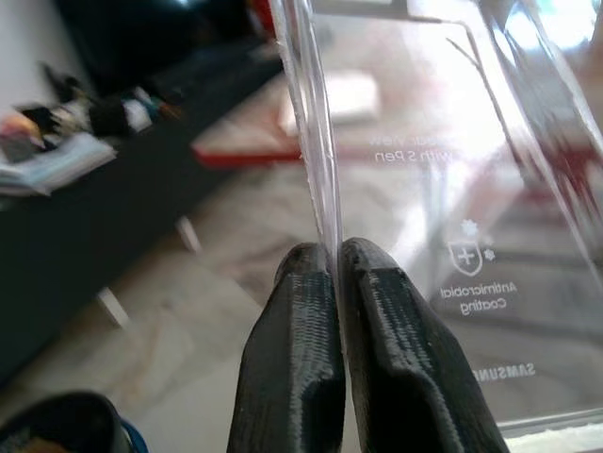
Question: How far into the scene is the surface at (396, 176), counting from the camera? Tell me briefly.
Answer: It's 12.9 cm away.

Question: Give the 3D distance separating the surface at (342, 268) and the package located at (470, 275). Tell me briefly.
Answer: Roughly 5.1 cm.

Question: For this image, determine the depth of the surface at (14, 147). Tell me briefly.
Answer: It's 90.2 cm away.

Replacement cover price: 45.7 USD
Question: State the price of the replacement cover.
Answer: 45.7 USD

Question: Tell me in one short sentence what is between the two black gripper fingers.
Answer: The edge of a clear plastic package is between the gripper fingers.

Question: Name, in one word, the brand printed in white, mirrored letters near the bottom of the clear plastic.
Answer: Samsung

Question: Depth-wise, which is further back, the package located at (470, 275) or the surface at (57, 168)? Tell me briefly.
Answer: I think the surface at (57, 168).

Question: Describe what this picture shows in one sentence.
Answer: A black gripper holds the edge of a clear plastic package with white printing, with a blurry room with a pale floor and dark furniture behind it.

